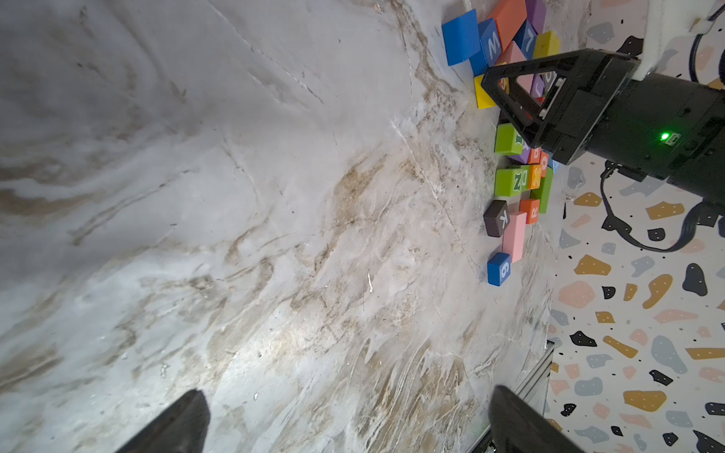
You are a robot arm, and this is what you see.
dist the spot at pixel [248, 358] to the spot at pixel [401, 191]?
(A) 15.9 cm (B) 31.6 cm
A
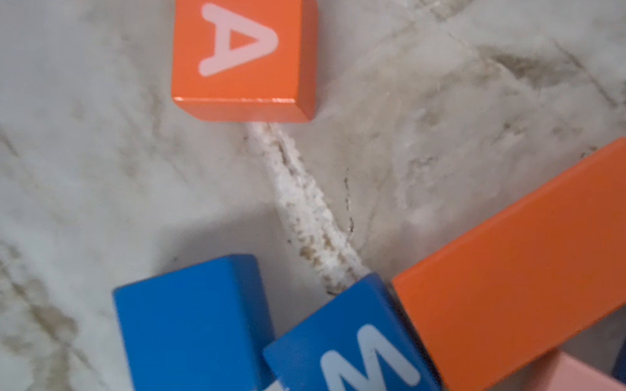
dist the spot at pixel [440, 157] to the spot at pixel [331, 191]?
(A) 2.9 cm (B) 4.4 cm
A
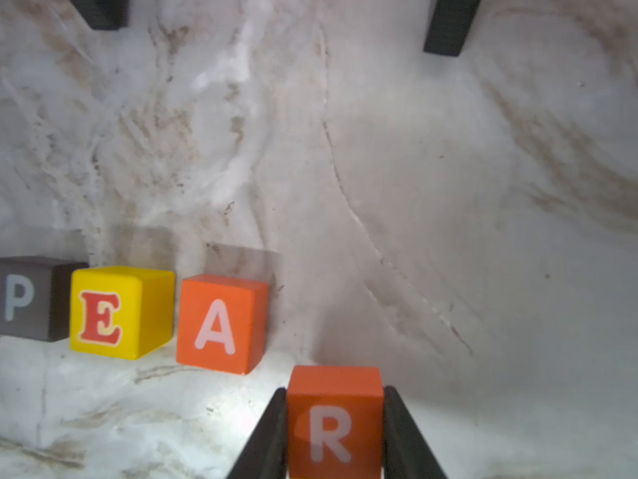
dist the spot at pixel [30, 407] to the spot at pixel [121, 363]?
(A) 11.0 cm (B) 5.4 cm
B
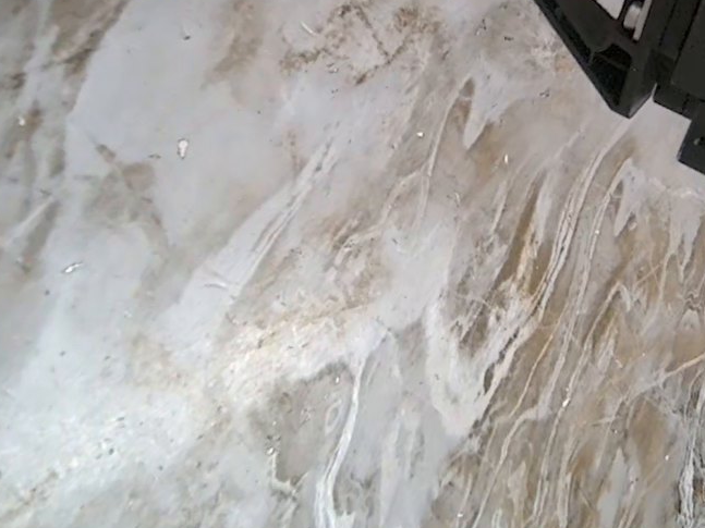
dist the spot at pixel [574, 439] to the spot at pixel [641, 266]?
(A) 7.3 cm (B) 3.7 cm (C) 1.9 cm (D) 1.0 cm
A
